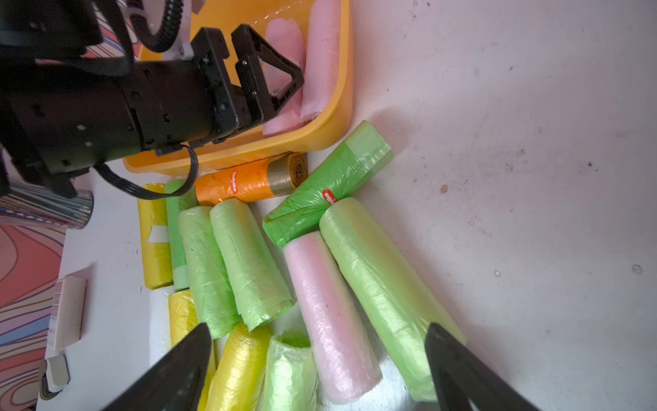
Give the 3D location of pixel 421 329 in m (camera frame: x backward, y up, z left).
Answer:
(-0.168, -0.085, -0.076)

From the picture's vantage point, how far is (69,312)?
0.430m

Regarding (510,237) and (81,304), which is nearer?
(510,237)

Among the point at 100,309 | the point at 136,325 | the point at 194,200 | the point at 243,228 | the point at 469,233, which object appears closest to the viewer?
the point at 469,233

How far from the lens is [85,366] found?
1.384 feet

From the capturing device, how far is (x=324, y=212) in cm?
23.2

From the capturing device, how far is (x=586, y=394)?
0.521 ft

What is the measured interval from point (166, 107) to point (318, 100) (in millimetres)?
135

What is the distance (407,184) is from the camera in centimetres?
23.3

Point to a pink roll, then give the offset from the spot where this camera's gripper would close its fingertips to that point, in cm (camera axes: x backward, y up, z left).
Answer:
(326, 302), offset (-10.8, -2.9, -0.8)

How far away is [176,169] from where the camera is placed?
0.304 m

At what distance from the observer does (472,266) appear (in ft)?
0.650

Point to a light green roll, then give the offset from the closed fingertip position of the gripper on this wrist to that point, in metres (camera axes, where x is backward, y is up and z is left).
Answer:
[384, 281], offset (-0.091, -0.007, -0.053)

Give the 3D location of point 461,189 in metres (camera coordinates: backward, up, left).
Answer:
(-0.211, 0.013, -0.133)

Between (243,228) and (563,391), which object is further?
(243,228)

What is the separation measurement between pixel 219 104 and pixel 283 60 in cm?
7.5

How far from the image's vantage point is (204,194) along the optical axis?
11.91 inches

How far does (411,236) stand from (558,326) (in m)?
0.116

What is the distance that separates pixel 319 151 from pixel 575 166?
22.6 cm
